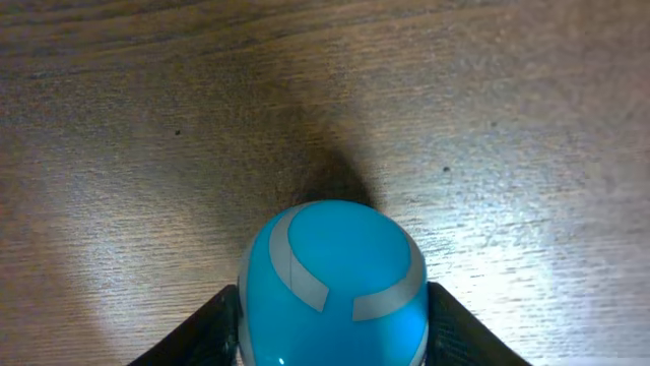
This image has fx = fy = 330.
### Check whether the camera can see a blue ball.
Yes.

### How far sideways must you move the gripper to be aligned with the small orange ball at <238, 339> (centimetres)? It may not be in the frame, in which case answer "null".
null

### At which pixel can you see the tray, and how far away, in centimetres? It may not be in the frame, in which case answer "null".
null

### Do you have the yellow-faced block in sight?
No.

